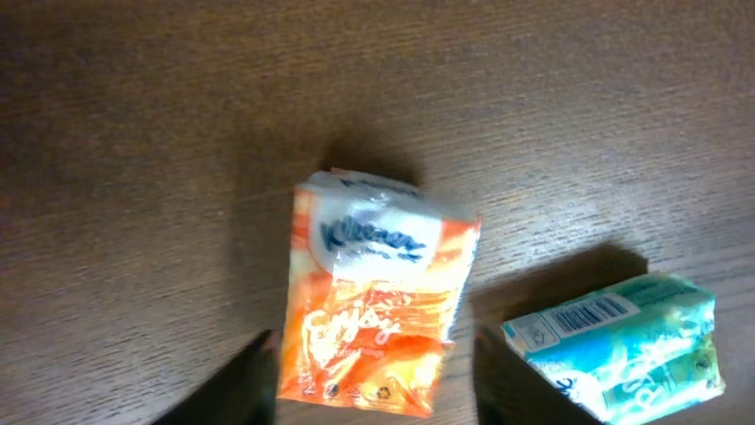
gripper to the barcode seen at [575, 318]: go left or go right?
Right.

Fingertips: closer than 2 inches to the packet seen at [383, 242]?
Yes

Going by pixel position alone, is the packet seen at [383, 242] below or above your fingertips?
Above.

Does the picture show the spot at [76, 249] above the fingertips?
Yes.

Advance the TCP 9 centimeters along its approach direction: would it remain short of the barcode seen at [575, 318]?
No

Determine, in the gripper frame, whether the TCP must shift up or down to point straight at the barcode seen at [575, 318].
Down.

